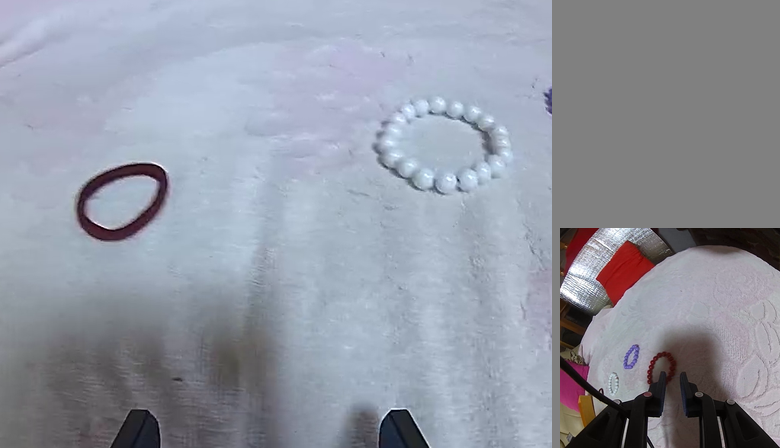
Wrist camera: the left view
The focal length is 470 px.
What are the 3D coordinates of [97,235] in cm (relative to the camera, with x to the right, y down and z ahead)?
(-8.0, 0.4, 20.0)

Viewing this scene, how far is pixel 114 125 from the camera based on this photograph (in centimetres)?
26.5

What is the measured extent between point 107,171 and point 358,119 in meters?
0.130

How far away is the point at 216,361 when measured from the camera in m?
0.146

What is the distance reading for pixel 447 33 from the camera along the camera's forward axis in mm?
300

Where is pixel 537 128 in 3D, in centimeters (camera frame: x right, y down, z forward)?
(13.4, -5.4, 21.3)

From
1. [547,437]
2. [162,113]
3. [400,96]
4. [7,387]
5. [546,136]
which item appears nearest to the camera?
[547,437]

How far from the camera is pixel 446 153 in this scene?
20.4 centimetres

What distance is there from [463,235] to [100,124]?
8.41 inches

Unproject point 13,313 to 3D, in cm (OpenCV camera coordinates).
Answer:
(-11.0, 3.4, 17.2)

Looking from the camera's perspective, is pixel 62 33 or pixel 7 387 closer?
pixel 7 387

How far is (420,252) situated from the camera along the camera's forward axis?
167 mm

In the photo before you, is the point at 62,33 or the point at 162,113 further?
the point at 62,33

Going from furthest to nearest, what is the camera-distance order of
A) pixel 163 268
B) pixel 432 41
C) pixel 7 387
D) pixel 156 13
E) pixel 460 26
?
pixel 156 13 → pixel 460 26 → pixel 432 41 → pixel 163 268 → pixel 7 387

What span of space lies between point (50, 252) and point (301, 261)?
0.375ft

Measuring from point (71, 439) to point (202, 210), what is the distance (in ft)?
0.356

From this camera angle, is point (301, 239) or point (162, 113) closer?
point (301, 239)

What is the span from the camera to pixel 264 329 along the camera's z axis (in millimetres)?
153

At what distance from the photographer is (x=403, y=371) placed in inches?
5.30

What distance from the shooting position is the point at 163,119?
26.0 centimetres

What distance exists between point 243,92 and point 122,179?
87mm

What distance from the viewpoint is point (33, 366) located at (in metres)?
0.152

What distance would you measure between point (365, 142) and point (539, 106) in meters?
0.109
